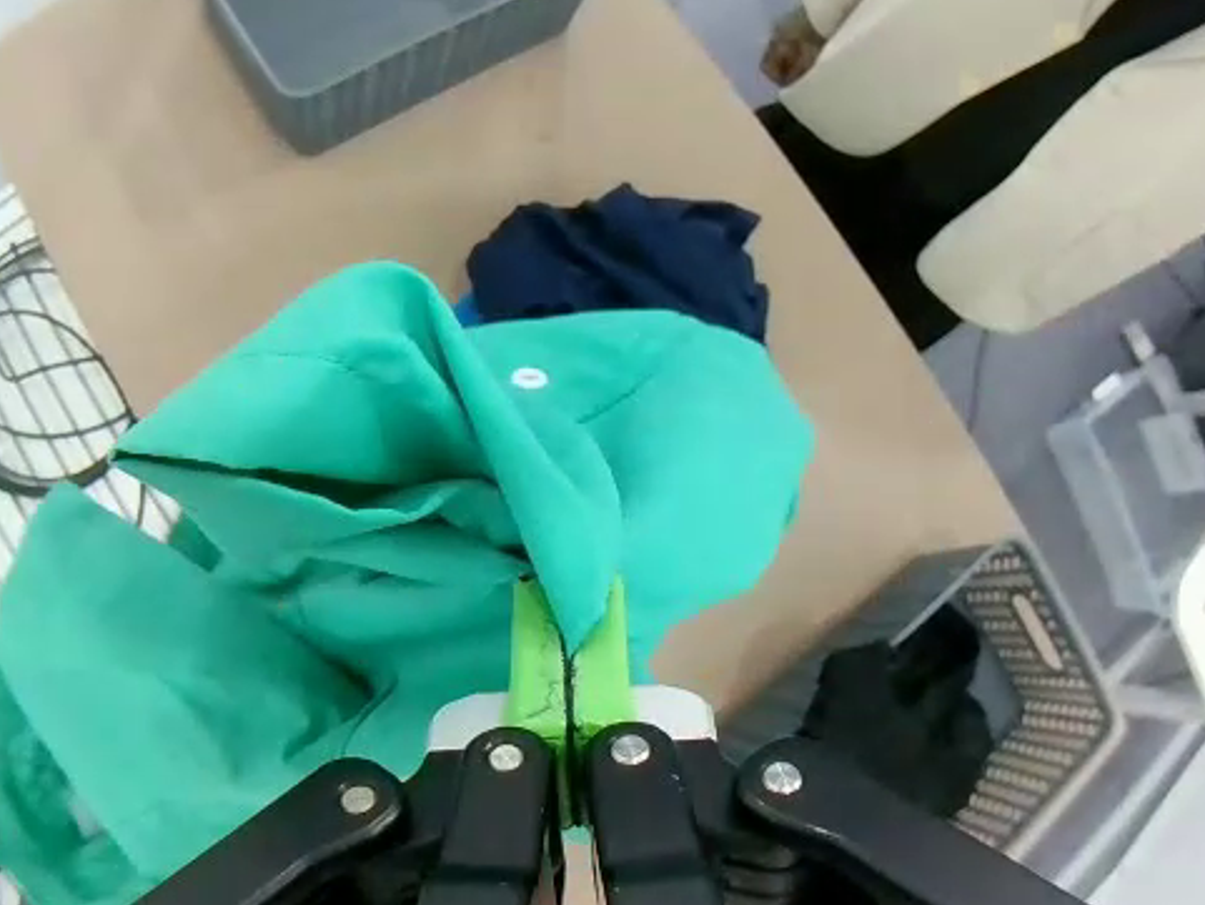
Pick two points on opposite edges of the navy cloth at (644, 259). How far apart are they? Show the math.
Physical size ≈ 20.5 cm
Edge pixels: (475, 248), (753, 267)
Apparent size = √((753 - 475)² + (267 - 248)²) = 279 px
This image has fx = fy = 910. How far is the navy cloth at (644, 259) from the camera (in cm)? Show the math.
Depth = focal length × physical size / apparent size = 910 × 20.5 / 279 = 66.9 cm
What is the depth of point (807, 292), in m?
0.801
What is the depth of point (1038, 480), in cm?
191.3
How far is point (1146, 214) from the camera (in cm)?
70.6
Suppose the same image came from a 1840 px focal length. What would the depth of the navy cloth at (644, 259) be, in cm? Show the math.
Depth = focal length × physical size / apparent size = 1840 × 20.5 / 279 = 135.2 cm
